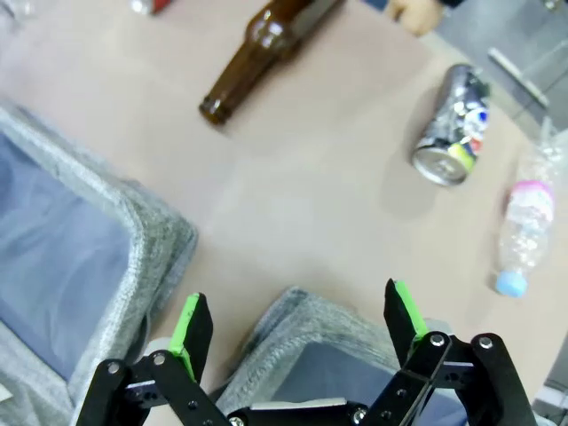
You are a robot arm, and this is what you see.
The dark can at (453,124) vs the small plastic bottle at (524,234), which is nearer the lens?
the dark can
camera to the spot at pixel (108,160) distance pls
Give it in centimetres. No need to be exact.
25 centimetres
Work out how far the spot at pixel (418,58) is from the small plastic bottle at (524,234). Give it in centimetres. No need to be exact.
22 centimetres
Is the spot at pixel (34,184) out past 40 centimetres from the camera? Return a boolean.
false
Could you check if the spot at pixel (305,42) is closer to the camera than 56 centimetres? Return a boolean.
true
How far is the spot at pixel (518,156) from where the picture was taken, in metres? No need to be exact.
0.30 metres
